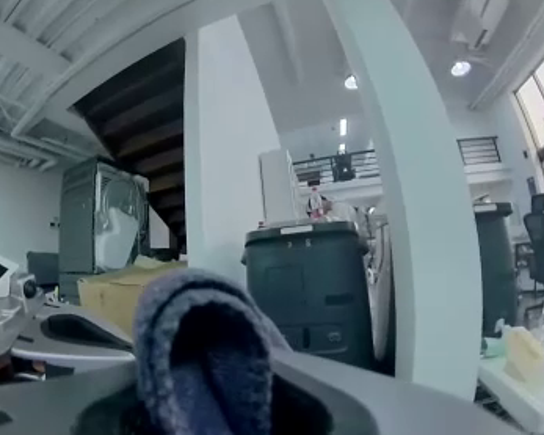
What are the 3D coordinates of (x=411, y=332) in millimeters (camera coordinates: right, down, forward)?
(405, 313, 602)

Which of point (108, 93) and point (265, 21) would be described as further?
point (265, 21)

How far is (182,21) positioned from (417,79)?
4.616ft

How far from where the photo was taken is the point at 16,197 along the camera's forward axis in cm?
198.5

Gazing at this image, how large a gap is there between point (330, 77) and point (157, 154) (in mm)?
4410

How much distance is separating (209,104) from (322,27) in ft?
12.302

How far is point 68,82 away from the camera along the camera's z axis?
1364mm

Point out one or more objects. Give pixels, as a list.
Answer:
- dark blue cloth (198, 363)

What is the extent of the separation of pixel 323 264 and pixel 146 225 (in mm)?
1512

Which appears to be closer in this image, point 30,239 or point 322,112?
point 30,239

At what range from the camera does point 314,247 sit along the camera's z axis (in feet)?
3.279

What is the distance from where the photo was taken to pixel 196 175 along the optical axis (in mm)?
1093

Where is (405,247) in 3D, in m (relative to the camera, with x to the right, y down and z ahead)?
(0.394, 0.083, 0.672)

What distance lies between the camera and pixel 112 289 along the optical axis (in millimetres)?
829

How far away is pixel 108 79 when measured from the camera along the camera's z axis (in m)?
1.637

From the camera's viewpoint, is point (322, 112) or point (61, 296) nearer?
point (61, 296)

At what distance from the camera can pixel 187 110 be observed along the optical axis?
46.33 inches

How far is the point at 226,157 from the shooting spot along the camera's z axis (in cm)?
144.6
